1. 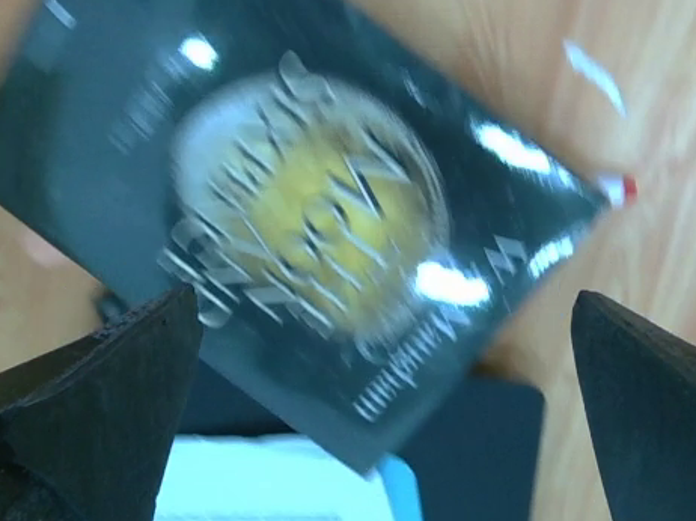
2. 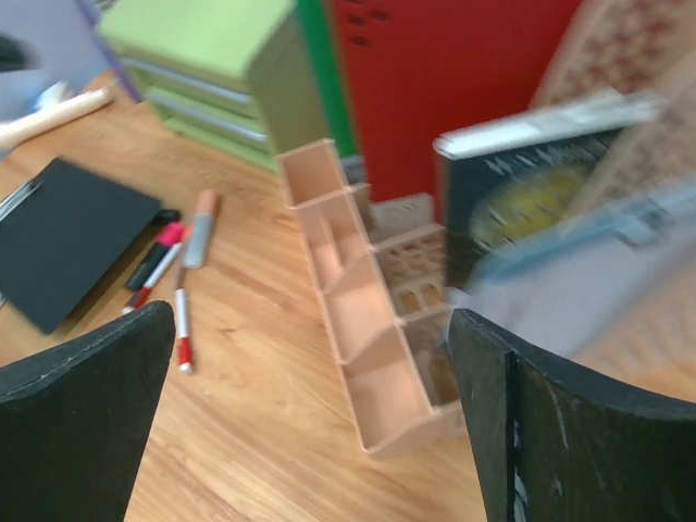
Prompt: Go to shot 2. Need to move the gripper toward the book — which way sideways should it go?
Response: right

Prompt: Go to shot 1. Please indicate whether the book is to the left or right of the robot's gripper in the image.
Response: left

